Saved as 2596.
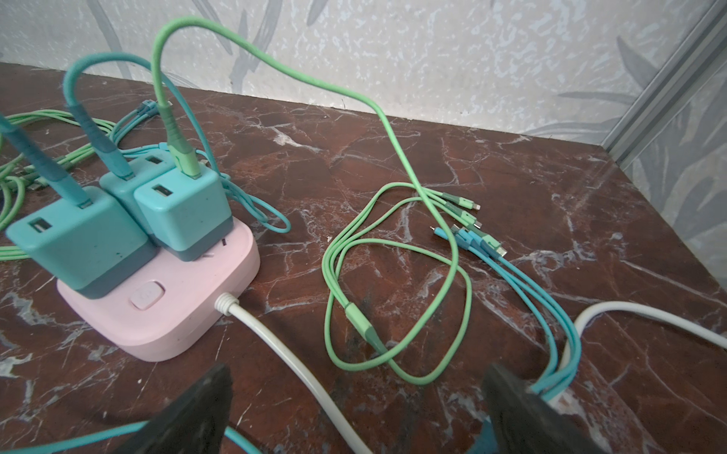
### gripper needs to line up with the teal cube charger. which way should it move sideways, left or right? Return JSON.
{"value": "left"}

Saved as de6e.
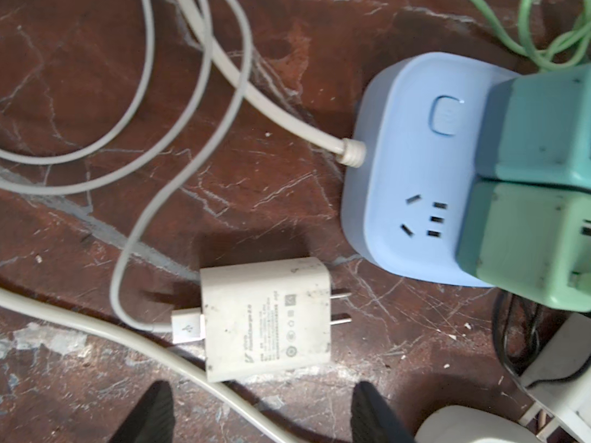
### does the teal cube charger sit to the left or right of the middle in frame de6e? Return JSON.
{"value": "right"}

